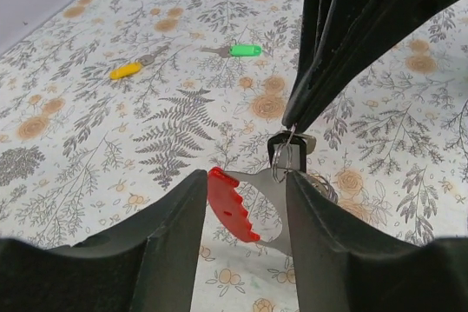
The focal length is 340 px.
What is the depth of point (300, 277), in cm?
11.4
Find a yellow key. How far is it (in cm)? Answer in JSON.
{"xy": [125, 70], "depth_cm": 49.3}
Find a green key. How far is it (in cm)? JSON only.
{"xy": [245, 50], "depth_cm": 50.1}
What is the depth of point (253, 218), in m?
0.334
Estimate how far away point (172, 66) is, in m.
0.498
